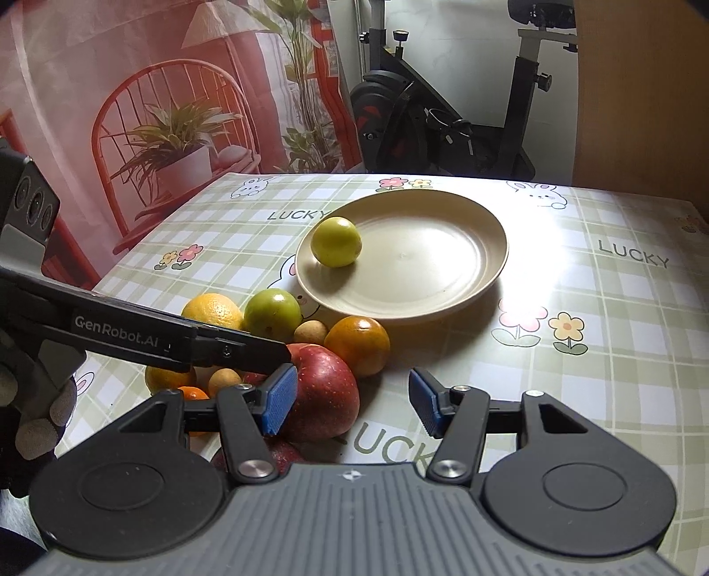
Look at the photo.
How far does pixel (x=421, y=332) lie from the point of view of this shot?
Approximately 247 millimeters
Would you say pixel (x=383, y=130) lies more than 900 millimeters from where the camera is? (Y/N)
Y
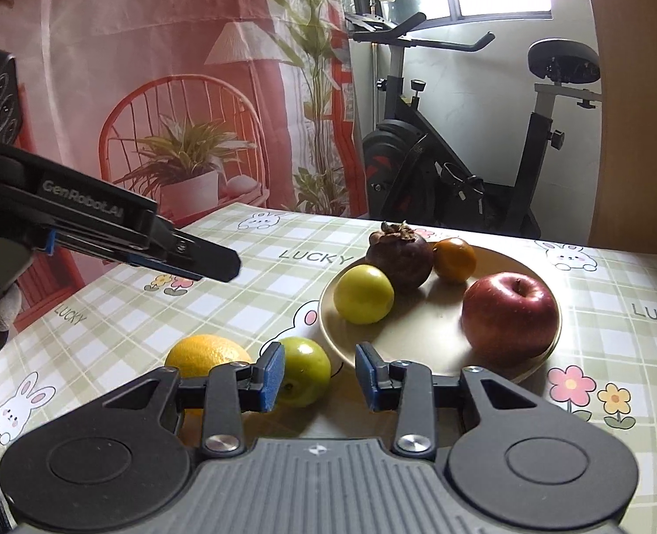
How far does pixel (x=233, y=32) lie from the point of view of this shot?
Approximately 640 millimeters
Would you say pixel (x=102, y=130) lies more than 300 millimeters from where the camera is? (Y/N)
Y
